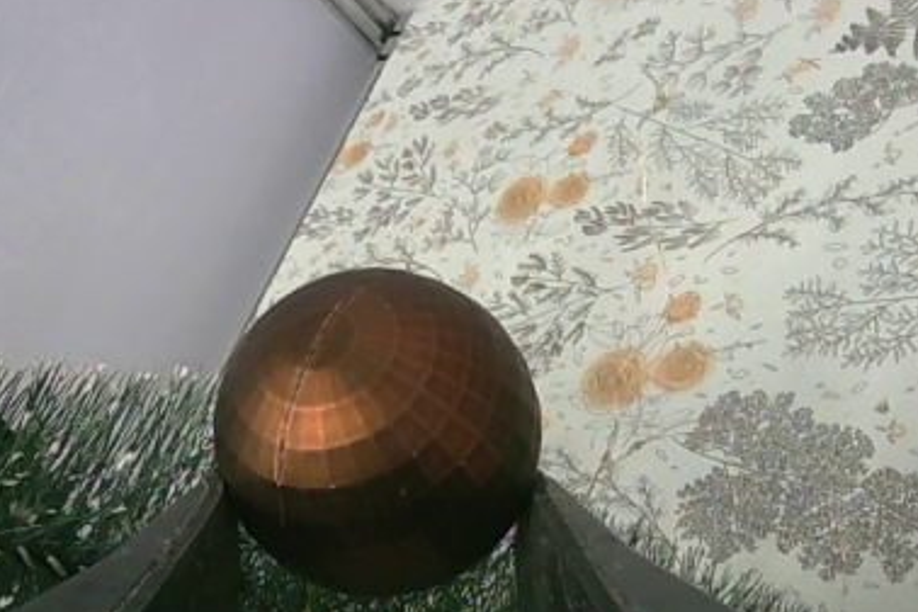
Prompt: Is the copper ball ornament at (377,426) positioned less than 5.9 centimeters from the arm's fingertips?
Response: yep

